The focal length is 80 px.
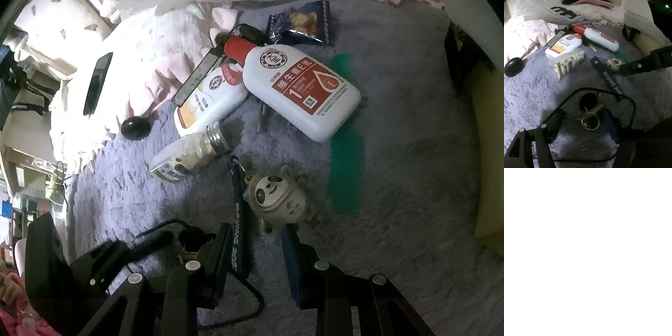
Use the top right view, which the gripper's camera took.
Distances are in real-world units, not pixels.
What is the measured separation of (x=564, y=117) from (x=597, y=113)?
0.052 m

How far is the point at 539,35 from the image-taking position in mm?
163

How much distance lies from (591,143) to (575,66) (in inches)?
5.42

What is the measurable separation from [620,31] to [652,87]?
35.5 centimetres

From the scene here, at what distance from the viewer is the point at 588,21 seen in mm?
340

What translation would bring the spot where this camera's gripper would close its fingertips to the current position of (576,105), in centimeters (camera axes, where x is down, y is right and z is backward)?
(-1.0, -1.2, 0.6)

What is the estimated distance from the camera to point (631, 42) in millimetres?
282

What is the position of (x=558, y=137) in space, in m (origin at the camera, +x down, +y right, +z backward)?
(0.078, -0.043, -0.092)

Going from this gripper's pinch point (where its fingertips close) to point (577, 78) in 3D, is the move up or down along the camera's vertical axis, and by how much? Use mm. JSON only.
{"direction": "up", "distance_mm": 55}

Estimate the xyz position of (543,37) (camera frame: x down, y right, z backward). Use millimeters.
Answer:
(-139, -124, -174)

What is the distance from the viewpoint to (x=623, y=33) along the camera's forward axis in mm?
302

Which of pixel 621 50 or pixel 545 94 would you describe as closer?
pixel 545 94

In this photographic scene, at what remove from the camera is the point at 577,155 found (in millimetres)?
81

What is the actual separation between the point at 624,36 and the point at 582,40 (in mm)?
249

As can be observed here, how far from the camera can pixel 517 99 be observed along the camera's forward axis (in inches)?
4.19

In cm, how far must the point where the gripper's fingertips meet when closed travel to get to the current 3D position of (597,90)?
4.2

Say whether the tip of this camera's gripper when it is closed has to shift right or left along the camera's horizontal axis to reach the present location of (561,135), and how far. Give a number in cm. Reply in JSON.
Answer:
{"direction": "left", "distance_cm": 3.3}

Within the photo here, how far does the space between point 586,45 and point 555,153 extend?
24.3 centimetres

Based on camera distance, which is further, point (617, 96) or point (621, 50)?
point (621, 50)

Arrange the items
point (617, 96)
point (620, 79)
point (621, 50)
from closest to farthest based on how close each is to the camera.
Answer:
point (617, 96) < point (620, 79) < point (621, 50)

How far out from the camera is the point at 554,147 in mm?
82

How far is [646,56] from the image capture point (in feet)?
0.236

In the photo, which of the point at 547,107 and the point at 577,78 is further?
the point at 577,78

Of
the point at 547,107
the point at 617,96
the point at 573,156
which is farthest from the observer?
the point at 617,96

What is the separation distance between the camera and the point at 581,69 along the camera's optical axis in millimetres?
159

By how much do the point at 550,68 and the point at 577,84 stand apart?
5.5 cm

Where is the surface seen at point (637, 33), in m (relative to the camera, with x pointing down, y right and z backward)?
(-0.205, 0.201, -0.226)
